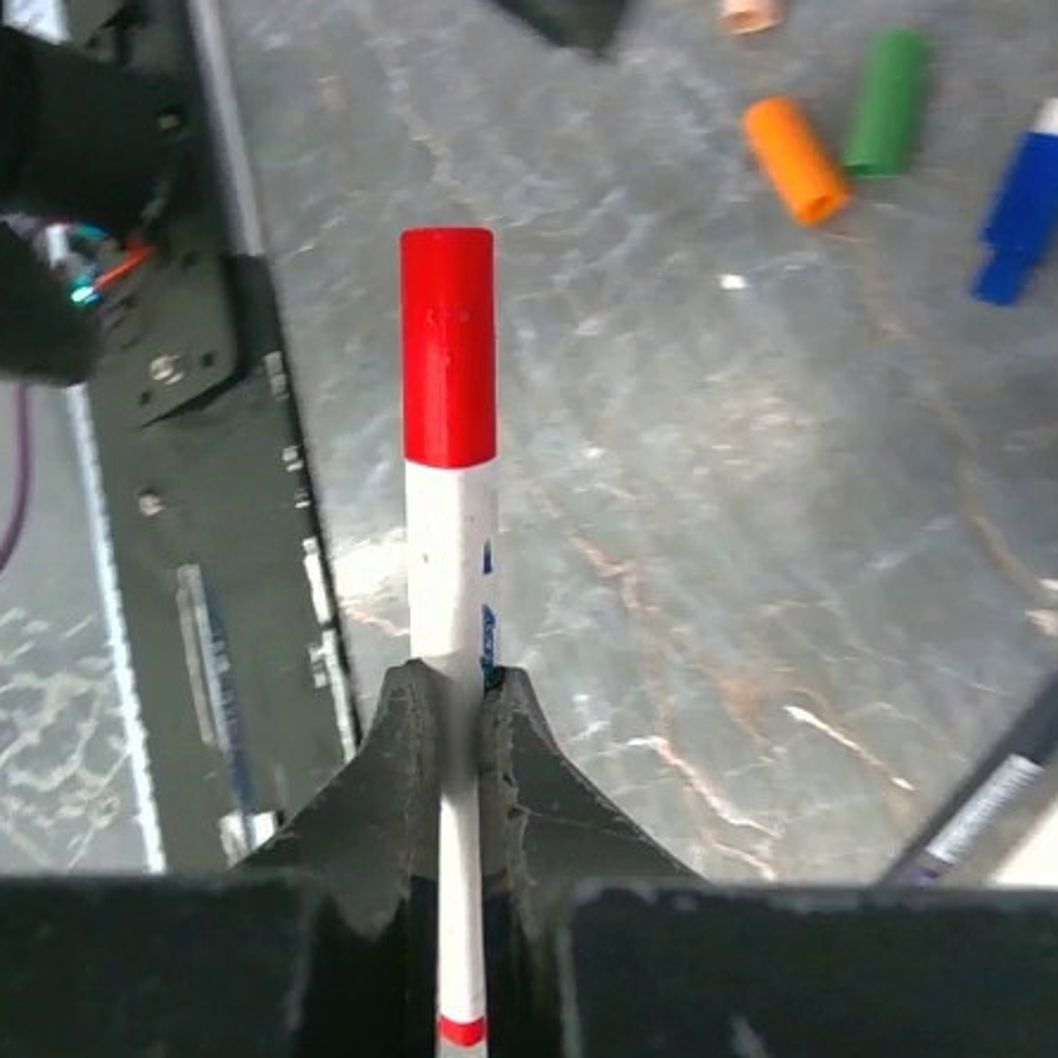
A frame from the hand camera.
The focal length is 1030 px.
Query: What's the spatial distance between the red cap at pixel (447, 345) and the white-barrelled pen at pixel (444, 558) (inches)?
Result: 1.1
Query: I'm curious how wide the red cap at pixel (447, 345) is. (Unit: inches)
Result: 0.5
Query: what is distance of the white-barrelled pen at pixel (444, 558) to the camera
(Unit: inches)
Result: 5.3
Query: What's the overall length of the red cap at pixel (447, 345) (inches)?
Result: 1.1
